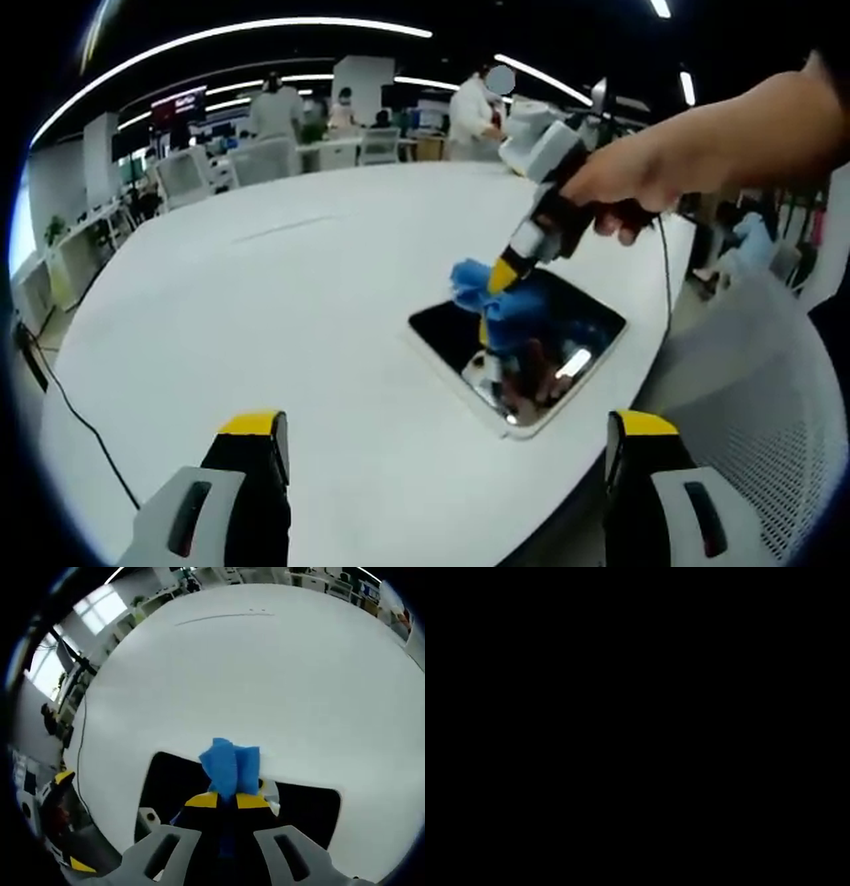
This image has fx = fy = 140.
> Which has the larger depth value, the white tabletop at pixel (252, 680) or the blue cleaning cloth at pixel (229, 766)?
The white tabletop.
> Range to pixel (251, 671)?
18.4 centimetres.
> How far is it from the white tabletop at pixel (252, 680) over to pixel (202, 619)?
29.8 centimetres.
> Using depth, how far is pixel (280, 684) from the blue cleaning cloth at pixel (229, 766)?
12.8 centimetres.
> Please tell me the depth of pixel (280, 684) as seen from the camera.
16.4 centimetres.
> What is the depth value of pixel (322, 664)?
16.0 centimetres.
